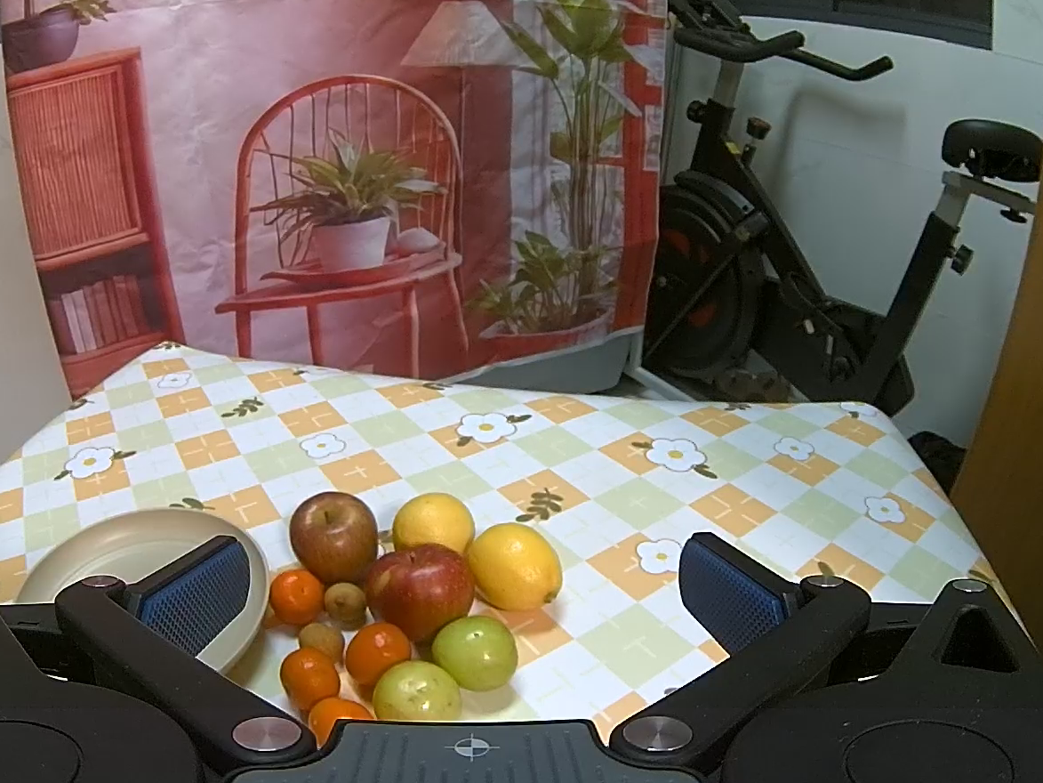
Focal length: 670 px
required jaw opening for the red apple at column 422, row 586 (centimeters): 6.3
Euclidean the big yellow lemon at column 517, row 567–the plate at column 126, row 546 (centimeters): 30.0
further back: the big yellow lemon at column 517, row 567 or the green apple at column 477, row 650: big yellow lemon
